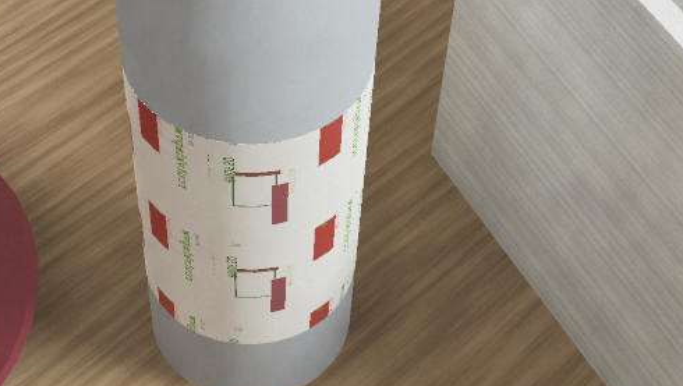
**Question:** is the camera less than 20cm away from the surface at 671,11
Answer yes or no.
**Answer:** No.

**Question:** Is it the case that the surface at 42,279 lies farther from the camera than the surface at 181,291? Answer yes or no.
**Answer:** Yes.

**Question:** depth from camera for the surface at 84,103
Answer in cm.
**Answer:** ~59.7cm.

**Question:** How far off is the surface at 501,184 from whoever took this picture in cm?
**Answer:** ~54.0cm.

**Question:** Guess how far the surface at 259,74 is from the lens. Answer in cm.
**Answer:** ~37.2cm.

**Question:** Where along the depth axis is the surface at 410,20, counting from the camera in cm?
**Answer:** ~63.7cm.

